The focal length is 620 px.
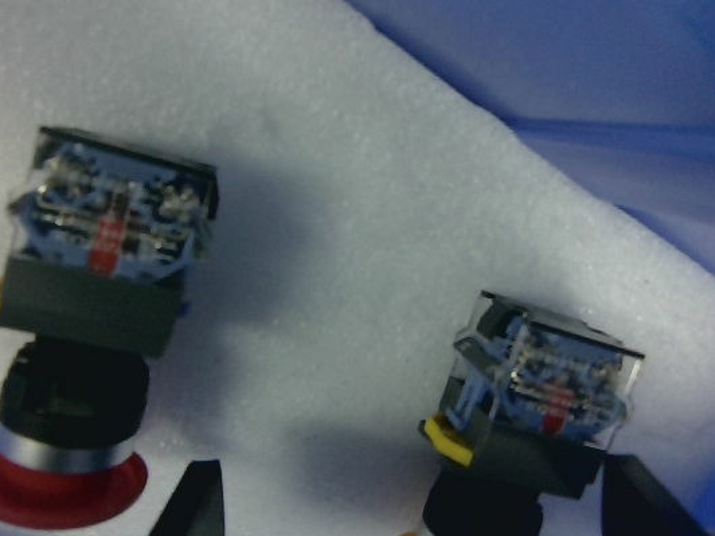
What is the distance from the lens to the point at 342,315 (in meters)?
0.162

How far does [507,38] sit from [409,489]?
0.125 m

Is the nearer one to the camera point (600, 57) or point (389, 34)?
point (600, 57)

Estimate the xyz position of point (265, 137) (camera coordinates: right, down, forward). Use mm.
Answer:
(-22, -31, 148)

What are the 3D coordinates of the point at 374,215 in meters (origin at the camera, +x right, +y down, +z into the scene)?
(0.004, -0.013, 0.157)

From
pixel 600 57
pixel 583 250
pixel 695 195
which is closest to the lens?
pixel 600 57

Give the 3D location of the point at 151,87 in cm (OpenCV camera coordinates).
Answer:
(-4.7, -4.1, 14.2)

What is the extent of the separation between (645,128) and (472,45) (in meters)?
0.036

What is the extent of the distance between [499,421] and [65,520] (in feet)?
0.314

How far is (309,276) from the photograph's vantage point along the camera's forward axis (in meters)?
0.158

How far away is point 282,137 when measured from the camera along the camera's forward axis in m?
0.149

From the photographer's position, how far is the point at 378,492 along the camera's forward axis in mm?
176

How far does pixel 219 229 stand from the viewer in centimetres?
15.2

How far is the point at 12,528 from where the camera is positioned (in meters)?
0.163

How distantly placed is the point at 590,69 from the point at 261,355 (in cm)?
10.4

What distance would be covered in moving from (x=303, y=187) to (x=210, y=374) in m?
0.053

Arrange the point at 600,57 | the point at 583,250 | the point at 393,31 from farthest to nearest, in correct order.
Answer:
1. the point at 583,250
2. the point at 393,31
3. the point at 600,57

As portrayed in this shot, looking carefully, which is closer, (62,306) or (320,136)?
(62,306)

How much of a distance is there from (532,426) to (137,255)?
0.319ft

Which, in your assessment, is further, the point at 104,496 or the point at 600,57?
the point at 104,496

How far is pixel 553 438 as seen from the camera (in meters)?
0.149

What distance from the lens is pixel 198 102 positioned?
144mm

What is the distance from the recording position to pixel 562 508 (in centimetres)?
18.9
